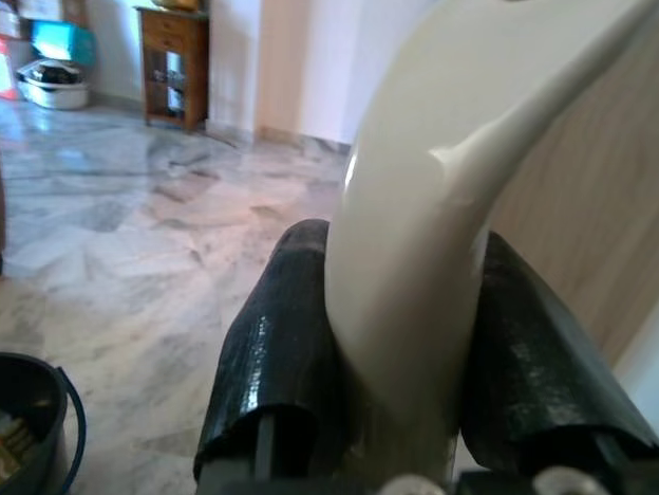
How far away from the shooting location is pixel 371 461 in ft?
0.236

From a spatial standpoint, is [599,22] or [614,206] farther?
[614,206]

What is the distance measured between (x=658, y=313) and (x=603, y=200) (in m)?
0.243

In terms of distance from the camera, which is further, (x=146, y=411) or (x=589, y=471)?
(x=146, y=411)

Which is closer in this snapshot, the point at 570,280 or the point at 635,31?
the point at 635,31

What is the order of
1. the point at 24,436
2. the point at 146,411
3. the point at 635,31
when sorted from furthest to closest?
the point at 146,411 > the point at 24,436 > the point at 635,31

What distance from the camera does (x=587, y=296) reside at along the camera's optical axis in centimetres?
80.6

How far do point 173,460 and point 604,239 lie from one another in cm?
93.9

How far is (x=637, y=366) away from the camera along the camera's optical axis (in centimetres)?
80.6

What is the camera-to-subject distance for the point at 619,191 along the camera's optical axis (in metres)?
0.732

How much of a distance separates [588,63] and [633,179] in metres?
0.807

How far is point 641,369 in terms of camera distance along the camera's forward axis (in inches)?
31.14

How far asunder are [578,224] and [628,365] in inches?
12.00

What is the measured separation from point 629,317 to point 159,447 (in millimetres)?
974

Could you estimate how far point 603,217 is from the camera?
75.0 cm

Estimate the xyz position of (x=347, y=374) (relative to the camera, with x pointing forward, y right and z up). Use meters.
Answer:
(0.065, 0.003, -0.019)

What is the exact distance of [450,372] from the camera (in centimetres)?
6.5

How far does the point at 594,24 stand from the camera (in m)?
0.072

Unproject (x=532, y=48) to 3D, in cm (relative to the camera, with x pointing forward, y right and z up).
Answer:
(7.9, 3.8, 3.7)

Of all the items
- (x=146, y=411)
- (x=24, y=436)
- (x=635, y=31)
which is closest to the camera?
(x=635, y=31)

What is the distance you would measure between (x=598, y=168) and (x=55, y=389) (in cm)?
95.7

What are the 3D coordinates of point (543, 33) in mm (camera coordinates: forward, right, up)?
(78, 40, 40)

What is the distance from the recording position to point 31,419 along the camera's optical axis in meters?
0.728
